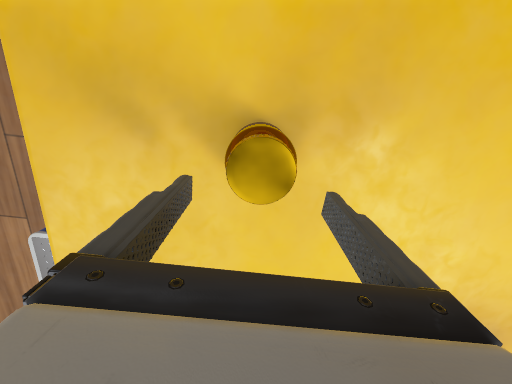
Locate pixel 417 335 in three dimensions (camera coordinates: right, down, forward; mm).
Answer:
(44, 39, 62)

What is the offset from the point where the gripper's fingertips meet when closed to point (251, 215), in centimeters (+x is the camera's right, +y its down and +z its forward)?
(-0.8, 2.8, 8.9)

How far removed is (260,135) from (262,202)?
55mm

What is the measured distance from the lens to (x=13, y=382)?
41 millimetres

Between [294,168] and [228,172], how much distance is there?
0.175ft

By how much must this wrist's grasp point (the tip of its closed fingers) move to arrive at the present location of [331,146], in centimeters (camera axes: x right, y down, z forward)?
(8.6, -5.7, 5.6)

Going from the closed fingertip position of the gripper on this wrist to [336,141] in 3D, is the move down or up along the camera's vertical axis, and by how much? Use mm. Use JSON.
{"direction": "up", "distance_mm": 62}

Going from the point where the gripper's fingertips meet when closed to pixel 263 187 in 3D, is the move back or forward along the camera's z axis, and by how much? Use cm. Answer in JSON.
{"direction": "back", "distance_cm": 2.1}

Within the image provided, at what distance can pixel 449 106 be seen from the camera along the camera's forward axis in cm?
24.9

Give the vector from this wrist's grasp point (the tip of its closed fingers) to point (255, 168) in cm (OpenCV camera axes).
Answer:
(-0.3, -2.2, -2.7)

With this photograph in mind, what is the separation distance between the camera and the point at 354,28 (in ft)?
0.733

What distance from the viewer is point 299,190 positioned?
284 mm

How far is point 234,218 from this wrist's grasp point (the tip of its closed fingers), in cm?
10.1

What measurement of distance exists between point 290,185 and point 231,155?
2.12 inches

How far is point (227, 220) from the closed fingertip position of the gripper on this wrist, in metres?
0.106

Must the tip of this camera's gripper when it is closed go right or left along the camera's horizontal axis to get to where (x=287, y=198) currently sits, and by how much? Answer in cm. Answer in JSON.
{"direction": "right", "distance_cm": 3.8}

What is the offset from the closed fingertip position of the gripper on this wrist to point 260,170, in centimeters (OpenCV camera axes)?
(0.1, -2.1, -2.6)

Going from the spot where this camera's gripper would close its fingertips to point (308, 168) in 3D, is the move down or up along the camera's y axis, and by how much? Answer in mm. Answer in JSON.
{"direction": "up", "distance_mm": 32}

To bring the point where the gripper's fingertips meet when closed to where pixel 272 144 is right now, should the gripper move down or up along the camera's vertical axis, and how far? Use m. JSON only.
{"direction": "up", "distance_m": 0.040}

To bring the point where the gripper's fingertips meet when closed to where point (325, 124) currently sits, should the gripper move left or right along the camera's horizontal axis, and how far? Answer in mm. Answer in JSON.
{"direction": "right", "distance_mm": 76}
